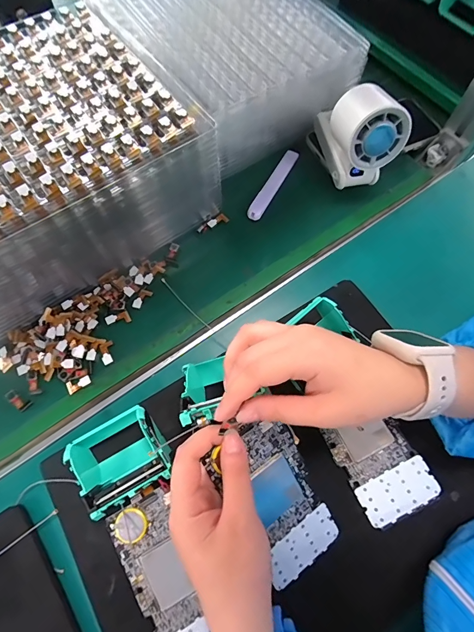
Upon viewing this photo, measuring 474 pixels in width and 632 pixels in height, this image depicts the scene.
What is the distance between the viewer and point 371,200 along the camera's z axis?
402mm

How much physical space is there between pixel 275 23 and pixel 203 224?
260 millimetres

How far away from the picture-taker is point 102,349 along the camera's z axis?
0.328 meters

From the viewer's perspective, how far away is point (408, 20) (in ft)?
1.663

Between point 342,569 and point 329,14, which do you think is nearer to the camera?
point 342,569

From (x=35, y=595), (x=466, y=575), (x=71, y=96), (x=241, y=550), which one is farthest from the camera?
(x=71, y=96)

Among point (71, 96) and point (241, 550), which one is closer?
point (241, 550)

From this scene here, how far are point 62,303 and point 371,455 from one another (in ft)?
1.036

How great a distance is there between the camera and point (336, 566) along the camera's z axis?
31.2 cm

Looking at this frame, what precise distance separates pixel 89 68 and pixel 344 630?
1.736 ft

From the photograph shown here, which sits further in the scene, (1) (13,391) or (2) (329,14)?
(2) (329,14)

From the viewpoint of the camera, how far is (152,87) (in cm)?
30.2

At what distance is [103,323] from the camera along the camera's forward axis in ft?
1.110

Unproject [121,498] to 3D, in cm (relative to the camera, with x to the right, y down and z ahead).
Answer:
(-9.0, 14.1, 26.8)

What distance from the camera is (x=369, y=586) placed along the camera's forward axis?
300 millimetres

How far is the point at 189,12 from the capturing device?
40.6 cm

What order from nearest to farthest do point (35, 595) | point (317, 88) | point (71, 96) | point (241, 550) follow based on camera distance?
point (241, 550)
point (35, 595)
point (71, 96)
point (317, 88)

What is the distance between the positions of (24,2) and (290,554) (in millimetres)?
868

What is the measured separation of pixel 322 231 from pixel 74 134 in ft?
0.855

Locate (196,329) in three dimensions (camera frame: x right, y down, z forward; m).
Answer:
(-0.040, 0.014, 0.342)

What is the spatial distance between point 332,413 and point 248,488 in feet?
0.238

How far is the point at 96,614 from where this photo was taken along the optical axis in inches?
10.37

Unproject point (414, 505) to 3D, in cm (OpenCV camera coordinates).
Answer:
(14.8, 15.7, 28.7)
